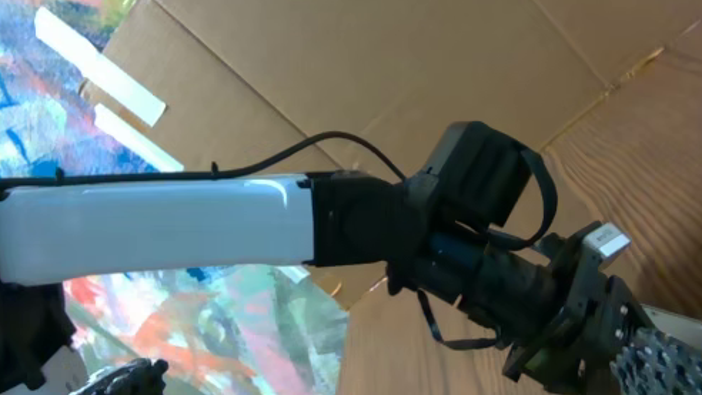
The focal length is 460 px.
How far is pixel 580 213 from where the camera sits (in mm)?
525

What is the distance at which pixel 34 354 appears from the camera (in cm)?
28.1

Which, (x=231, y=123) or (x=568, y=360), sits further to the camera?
(x=231, y=123)

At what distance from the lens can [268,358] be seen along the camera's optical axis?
992mm

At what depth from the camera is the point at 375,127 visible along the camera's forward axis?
74.1cm

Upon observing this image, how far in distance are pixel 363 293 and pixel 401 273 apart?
1.873 feet

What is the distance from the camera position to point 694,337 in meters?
0.306

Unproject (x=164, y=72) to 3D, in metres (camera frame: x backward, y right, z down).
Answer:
(-0.761, -0.296, -0.200)

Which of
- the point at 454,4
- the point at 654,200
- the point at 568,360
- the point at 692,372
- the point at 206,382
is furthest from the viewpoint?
the point at 206,382

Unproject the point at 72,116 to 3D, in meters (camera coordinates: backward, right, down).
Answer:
(-0.824, -0.478, -0.139)

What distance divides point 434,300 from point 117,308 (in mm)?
710

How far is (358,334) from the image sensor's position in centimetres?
76.6

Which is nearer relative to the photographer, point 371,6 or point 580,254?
point 580,254

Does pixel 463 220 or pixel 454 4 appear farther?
pixel 454 4

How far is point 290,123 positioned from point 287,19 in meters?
0.157

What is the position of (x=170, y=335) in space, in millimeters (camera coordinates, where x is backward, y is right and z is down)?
(-1008, -387, 299)

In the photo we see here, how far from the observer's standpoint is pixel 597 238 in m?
0.340

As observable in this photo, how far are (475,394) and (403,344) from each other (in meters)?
0.188

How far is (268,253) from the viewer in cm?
28.2

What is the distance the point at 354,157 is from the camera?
30.18 inches

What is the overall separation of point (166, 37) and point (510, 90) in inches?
20.95

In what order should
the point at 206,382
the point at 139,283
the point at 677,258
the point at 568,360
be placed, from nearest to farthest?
the point at 568,360
the point at 677,258
the point at 139,283
the point at 206,382

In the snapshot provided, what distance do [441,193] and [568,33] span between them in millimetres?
465
